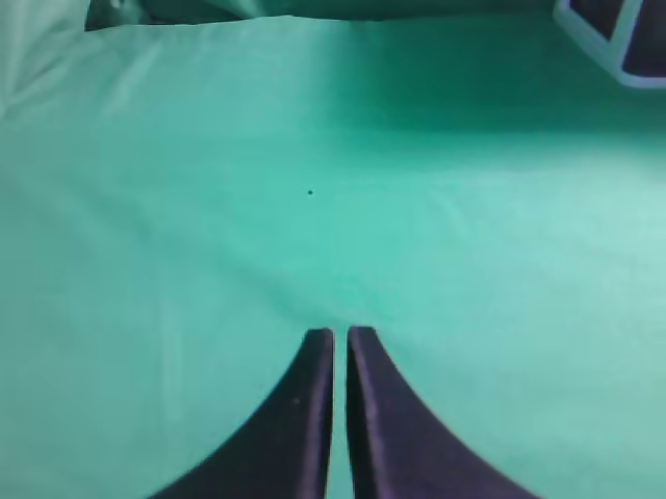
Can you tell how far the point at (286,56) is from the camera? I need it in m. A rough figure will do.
0.58 meters
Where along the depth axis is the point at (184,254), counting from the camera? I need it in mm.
333 millimeters
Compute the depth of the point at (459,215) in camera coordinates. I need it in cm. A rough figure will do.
36 centimeters
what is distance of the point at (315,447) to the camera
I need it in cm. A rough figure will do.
7 centimeters
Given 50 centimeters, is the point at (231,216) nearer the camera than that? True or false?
true
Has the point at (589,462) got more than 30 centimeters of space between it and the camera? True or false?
false
